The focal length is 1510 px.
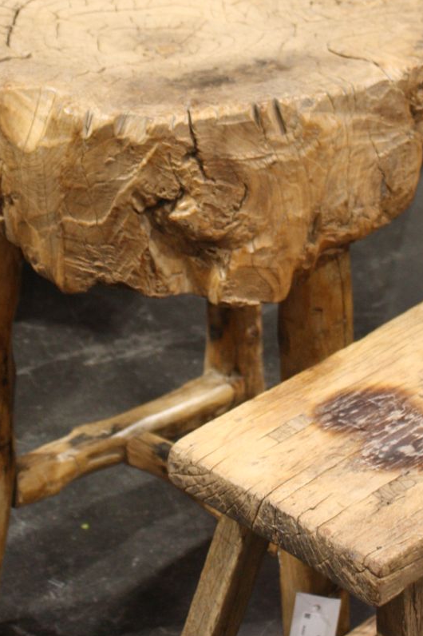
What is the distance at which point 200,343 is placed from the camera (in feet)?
6.52

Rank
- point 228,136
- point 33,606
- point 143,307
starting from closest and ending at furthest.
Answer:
1. point 228,136
2. point 33,606
3. point 143,307

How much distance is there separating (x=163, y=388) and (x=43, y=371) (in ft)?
0.53

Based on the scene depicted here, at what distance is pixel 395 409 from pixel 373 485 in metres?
0.10

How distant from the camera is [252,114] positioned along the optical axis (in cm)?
110

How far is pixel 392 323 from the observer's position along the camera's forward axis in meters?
1.24

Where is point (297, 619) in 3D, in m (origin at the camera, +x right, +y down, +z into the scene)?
(0.08, 0.27, 1.38)

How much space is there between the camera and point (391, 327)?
1.23 m

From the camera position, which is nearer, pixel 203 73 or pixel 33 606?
pixel 203 73

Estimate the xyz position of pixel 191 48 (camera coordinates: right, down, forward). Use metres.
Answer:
(-0.02, -0.22, 1.22)

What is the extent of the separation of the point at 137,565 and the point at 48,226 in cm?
58

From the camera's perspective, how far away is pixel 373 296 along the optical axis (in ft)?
6.75

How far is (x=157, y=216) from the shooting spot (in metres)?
1.14

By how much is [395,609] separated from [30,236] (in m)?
0.39

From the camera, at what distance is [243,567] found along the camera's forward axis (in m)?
1.17

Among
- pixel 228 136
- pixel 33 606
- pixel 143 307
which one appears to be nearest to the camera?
pixel 228 136

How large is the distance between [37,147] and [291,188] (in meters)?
0.19

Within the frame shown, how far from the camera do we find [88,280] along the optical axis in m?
1.18

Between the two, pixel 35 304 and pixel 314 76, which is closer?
pixel 314 76

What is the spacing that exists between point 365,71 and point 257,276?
179 mm

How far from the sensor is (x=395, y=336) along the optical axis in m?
1.21

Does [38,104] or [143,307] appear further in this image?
[143,307]

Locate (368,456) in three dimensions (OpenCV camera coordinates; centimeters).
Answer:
(11, 10, 108)
